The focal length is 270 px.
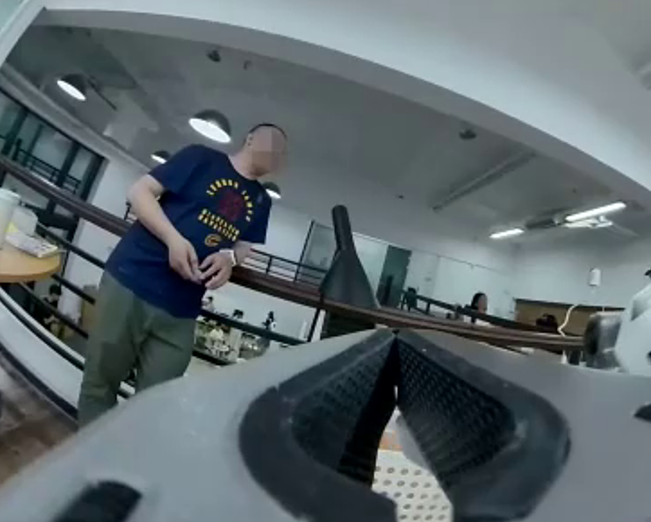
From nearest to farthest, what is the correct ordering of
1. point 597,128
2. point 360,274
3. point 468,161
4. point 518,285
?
point 360,274 < point 597,128 < point 468,161 < point 518,285

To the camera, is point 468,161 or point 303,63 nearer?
point 303,63

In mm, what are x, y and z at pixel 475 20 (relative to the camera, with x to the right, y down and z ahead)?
(923, -1554, 1133)

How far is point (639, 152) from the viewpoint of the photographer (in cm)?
110.3

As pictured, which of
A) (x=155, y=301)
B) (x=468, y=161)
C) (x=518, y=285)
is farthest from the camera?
(x=518, y=285)

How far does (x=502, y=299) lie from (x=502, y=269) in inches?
29.03

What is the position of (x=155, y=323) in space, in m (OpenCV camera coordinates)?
(-0.617, 0.241, 0.967)

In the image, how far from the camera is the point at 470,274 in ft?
19.111

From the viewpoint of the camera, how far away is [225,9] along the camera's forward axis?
1.147 m

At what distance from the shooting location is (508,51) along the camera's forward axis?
113.5cm

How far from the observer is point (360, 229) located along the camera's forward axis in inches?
246.54

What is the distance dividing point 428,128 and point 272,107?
2584 millimetres

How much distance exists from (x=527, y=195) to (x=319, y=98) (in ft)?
13.976

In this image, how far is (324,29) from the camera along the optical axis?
3.734 feet

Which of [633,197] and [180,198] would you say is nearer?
[180,198]

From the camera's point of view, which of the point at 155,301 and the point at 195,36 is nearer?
the point at 155,301

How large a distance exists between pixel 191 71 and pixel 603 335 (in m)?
5.189

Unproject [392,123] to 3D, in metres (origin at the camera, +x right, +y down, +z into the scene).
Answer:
(0.945, -2.021, 3.546)

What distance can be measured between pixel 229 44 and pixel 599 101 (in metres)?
2.677

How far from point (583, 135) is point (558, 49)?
2.597 ft

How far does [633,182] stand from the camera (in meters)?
1.104

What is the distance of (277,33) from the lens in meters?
1.135

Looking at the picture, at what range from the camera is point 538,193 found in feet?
12.932
